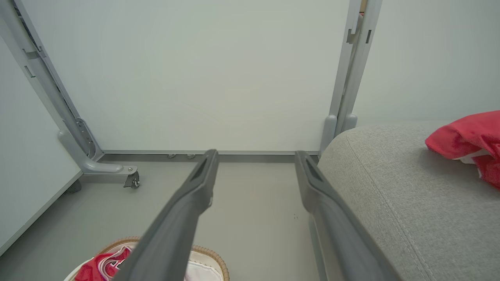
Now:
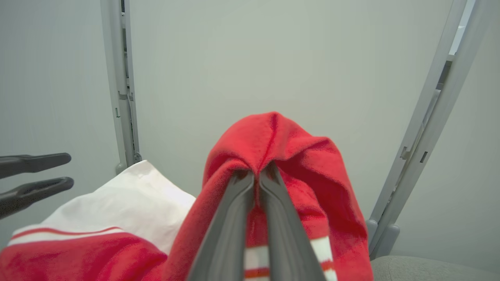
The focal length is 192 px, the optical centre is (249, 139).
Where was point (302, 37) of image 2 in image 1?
out of view
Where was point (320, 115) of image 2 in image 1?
[261, 14]
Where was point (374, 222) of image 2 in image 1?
[333, 117]
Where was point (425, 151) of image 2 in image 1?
[369, 29]
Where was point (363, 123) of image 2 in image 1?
[305, 12]
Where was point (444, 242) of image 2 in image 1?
[396, 117]
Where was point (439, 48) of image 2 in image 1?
out of view
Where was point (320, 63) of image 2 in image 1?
out of view
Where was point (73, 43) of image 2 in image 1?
out of view
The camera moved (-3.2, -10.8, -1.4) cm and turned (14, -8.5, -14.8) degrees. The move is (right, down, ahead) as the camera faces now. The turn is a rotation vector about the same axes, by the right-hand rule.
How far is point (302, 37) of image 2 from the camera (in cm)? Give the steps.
In image 1: out of view, so can't triangulate
Estimated depth ~ 53.1 cm
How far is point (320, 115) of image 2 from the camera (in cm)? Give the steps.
In image 1: (261, 14)
Lens distortion: small
Without the rotation = (261, 14) rotated by (-14, 8.5, 14.8) degrees = (310, 79)
Shift in y = 79 - 115 = -36 px
Pixels from centre = 79 - 139 = -60 px
Depth = (focal length * move down - pixels from centre * move ahead) / shift = (192 * (-10.8) - (-60) * (-1.4)) / (-36) = (-2073.6 - 84) / (-36) = -2157.6 / (-36) = 59.9 cm
